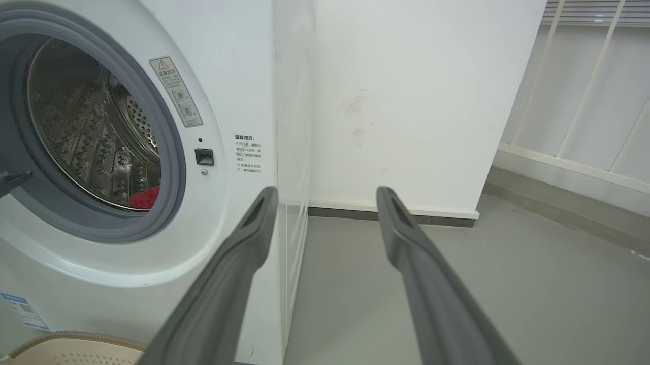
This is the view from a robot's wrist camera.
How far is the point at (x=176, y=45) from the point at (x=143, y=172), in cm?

59.6 cm

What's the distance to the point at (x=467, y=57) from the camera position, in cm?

78.8 cm

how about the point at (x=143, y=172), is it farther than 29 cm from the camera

yep

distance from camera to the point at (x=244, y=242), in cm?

8.1 cm

